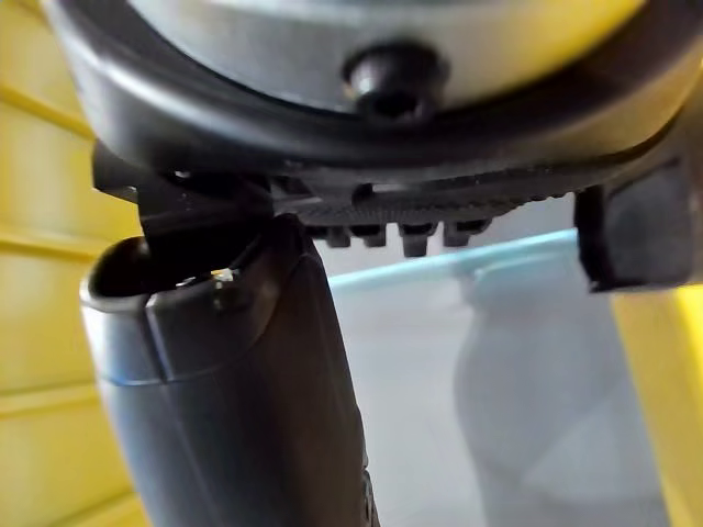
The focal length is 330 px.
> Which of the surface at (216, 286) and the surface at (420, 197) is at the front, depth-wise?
surface at (216, 286)
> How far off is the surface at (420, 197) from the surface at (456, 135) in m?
0.016
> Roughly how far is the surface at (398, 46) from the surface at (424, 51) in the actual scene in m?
0.005
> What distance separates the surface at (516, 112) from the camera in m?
0.061
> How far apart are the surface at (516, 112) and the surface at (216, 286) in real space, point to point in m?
0.061
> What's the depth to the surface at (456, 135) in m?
0.064
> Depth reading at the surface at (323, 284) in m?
0.072
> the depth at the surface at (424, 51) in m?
0.057
